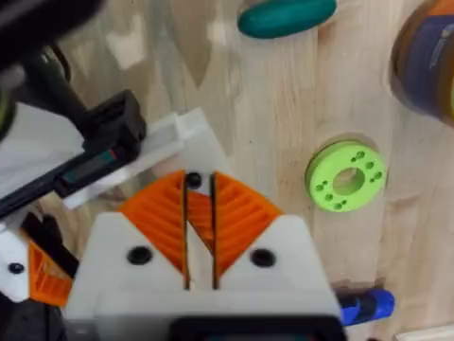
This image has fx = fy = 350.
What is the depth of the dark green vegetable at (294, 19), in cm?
31.1
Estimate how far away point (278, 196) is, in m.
0.42
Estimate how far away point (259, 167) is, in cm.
40.3
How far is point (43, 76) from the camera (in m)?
0.17
